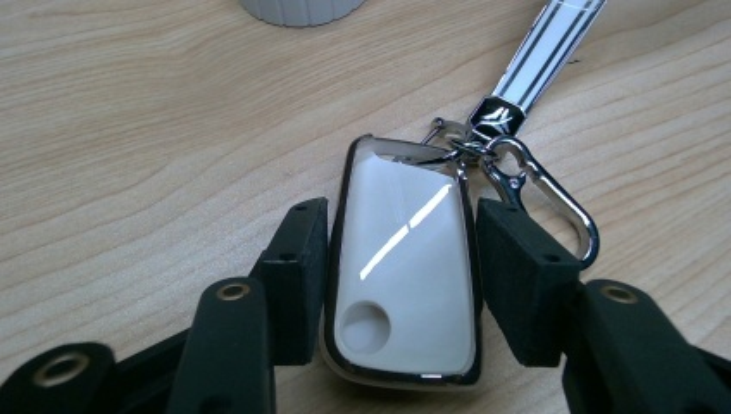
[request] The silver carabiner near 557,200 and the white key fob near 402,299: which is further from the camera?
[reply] the silver carabiner
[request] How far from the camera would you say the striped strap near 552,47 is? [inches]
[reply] 5.2 inches
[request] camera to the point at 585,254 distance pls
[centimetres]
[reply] 11.0 centimetres
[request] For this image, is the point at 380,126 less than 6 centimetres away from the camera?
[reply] no
